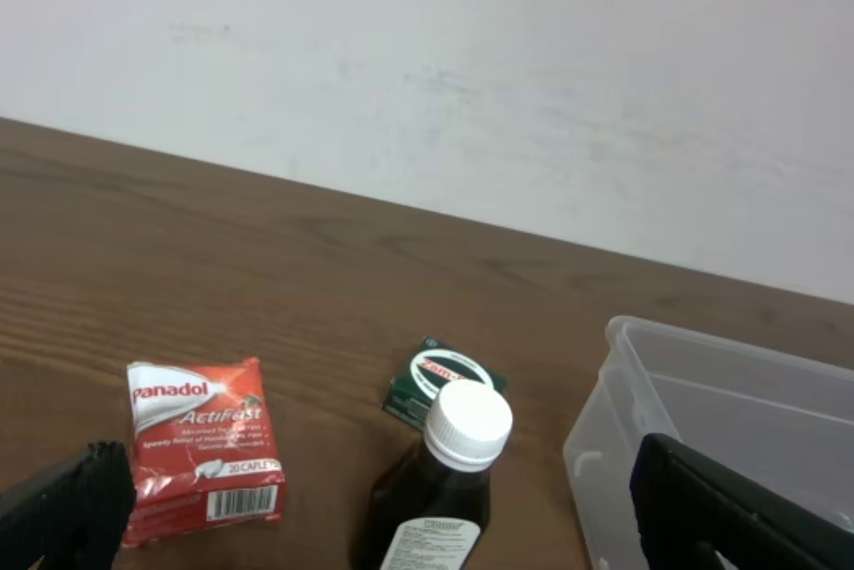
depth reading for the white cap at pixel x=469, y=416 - 19.5 centimeters
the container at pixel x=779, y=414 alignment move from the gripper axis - 25.4 centimeters right, then 14.6 centimeters down
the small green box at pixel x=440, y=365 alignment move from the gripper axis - 4.6 centimeters right, then 13.3 centimeters down
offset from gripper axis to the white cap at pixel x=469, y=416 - 3.7 centimeters right, then 5.9 centimeters down
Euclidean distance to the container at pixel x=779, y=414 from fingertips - 34.6 centimeters
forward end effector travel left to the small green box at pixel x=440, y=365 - 21.7 centimeters
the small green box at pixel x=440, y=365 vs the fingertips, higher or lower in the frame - higher
